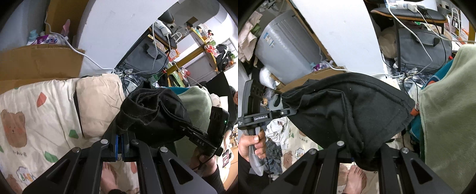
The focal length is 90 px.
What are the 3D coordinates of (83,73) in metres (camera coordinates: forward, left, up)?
(0.452, 0.191, 0.143)

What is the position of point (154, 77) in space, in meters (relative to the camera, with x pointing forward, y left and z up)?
(0.743, -0.317, 0.200)

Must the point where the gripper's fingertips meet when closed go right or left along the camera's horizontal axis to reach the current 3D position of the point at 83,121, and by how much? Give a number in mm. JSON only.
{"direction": "left", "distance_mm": 155}

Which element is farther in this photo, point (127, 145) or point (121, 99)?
point (121, 99)

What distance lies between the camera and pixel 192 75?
71.55 inches

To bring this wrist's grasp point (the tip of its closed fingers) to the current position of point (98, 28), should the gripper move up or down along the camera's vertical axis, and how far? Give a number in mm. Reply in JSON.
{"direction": "up", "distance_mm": 278}

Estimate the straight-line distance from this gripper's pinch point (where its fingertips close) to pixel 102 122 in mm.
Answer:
291

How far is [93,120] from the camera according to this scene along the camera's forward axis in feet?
1.28

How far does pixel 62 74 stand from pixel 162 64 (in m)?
0.75

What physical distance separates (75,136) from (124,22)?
0.50 m

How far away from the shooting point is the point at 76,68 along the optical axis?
0.39 meters

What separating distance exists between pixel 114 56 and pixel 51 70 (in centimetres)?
31.3

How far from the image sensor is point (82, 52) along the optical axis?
31.0cm

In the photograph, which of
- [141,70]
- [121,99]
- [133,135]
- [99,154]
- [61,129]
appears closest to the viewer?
[99,154]

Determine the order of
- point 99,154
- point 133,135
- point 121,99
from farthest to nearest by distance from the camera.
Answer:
point 121,99
point 133,135
point 99,154

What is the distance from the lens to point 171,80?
3.695 feet

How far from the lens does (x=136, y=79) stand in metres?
0.73

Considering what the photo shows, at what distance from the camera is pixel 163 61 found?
0.66m

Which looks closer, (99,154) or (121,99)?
(99,154)

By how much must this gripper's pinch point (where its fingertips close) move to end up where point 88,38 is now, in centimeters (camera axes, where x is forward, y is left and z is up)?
(13.2, 10.9, 25.7)

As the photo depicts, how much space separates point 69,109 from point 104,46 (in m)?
0.32

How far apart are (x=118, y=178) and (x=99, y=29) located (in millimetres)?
656

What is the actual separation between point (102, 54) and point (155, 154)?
40.9 centimetres

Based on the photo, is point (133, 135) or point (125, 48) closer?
point (133, 135)

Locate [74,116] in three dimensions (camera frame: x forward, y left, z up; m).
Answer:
(0.384, 0.203, -0.077)

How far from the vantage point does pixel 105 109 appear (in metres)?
0.43

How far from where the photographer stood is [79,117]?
392mm
